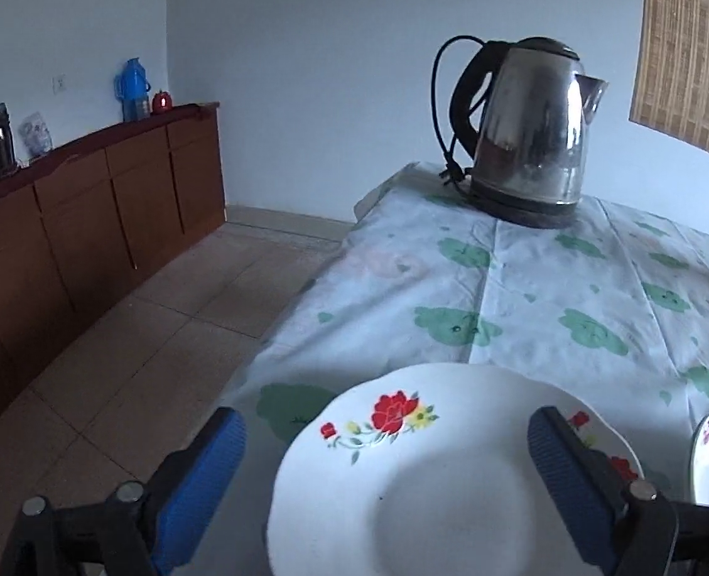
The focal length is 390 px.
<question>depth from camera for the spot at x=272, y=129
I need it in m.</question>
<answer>1.951 m</answer>
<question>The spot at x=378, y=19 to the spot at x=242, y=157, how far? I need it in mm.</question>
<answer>1106 mm</answer>
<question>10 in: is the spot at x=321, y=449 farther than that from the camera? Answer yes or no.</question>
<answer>no</answer>
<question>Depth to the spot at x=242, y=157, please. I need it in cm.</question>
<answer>211.7 cm</answer>
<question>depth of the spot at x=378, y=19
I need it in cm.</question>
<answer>144.9 cm</answer>
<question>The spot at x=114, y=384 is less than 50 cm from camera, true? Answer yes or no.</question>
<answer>no</answer>
